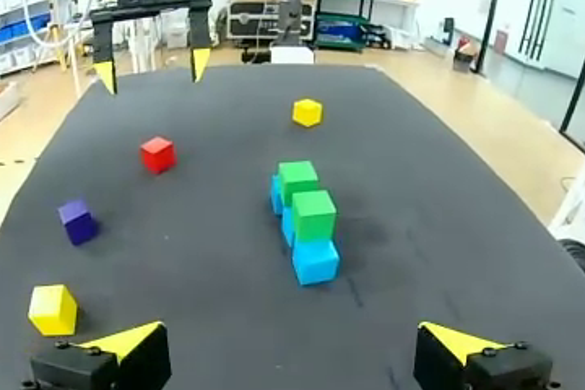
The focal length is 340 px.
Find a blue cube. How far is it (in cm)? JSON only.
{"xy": [317, 260], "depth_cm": 27.1}
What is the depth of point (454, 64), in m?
3.830
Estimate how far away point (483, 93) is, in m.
3.249
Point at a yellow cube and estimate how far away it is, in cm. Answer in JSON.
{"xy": [54, 307], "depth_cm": 20.0}
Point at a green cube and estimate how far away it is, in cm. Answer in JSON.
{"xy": [314, 207], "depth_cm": 27.3}
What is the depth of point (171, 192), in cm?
36.3
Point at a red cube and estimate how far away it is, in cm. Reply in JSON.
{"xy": [158, 150], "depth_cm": 37.5}
